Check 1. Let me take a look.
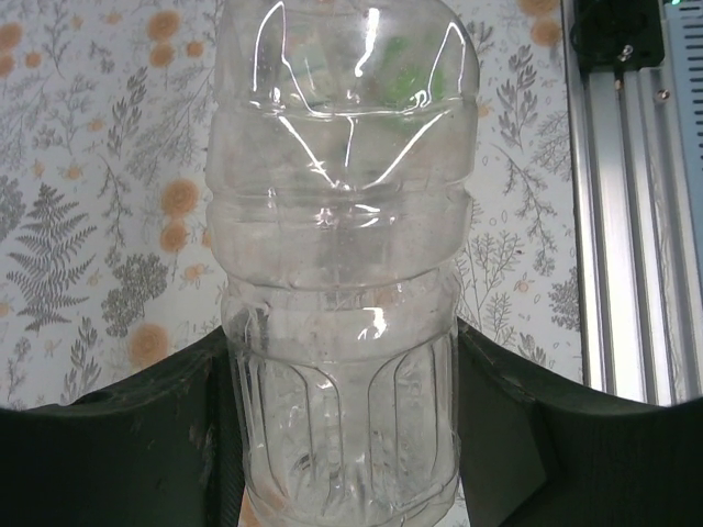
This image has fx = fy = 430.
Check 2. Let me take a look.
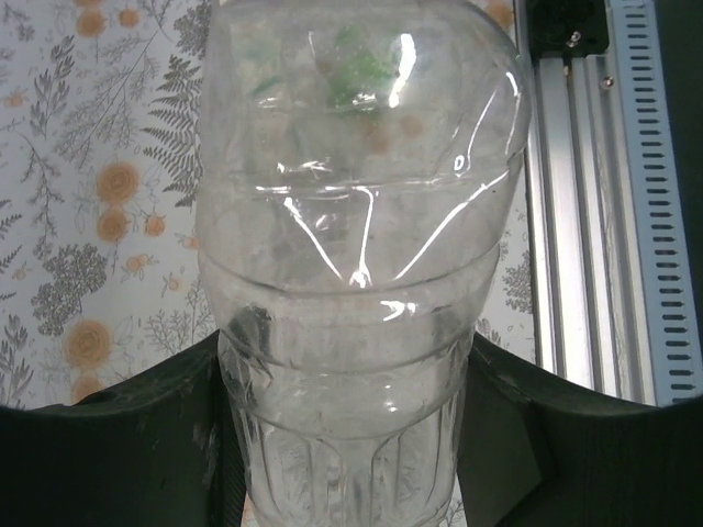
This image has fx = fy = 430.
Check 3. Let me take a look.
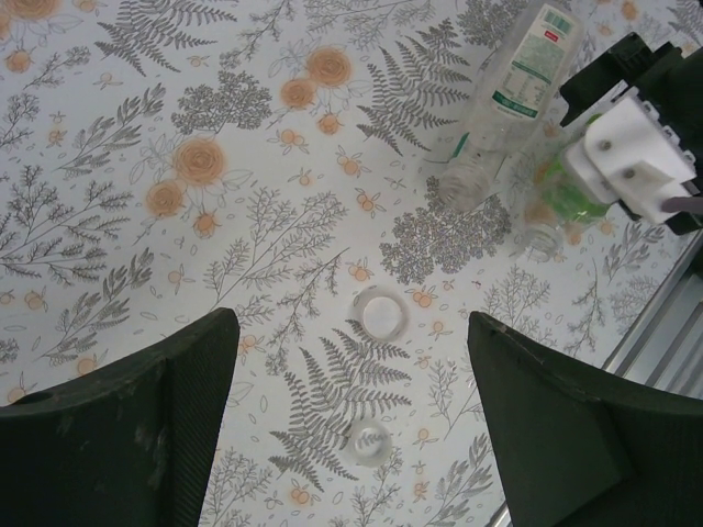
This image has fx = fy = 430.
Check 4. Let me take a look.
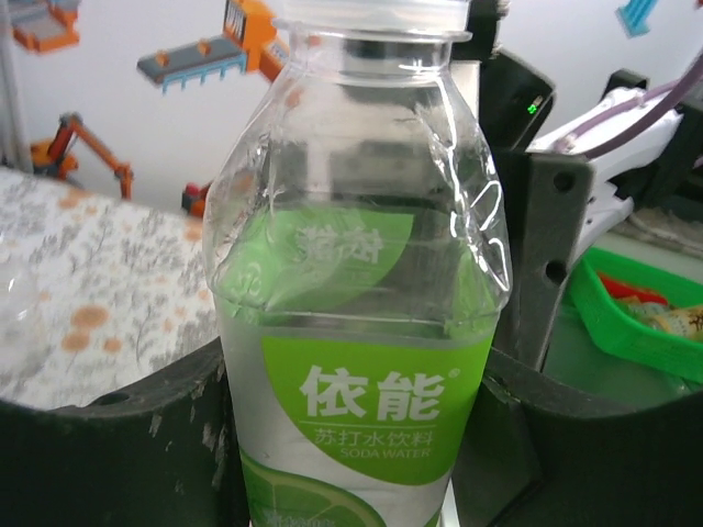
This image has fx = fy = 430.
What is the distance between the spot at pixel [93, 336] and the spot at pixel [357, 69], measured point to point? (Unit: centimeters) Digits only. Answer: 53.9
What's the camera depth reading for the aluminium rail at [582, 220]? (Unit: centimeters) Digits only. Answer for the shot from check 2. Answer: 37.3
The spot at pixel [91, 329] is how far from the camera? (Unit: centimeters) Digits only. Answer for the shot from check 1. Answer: 41.0
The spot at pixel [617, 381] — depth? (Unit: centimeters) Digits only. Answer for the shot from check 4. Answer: 73.0
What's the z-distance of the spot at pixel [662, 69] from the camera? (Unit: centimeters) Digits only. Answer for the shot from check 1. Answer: 39.1
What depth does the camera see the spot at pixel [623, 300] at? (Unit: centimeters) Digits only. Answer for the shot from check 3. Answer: 40.6
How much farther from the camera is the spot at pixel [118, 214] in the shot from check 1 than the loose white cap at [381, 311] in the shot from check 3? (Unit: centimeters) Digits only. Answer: 7.4
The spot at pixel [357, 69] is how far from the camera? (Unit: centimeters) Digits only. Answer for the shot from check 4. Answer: 7.8
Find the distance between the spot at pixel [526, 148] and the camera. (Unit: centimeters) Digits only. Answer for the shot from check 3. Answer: 41.5
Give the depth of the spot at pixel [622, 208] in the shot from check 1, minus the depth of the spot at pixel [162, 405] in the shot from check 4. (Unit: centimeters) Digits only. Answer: 29.9
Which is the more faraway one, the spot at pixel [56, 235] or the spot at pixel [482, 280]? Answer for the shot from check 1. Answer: spot at pixel [56, 235]
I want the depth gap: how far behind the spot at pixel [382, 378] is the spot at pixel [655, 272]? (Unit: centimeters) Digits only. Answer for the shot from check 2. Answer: 27.4
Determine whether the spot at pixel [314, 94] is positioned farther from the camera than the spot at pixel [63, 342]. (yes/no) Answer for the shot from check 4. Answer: No.
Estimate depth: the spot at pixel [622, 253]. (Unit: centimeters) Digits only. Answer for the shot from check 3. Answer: 41.5
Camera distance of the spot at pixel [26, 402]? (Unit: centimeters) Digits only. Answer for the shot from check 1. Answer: 40.2
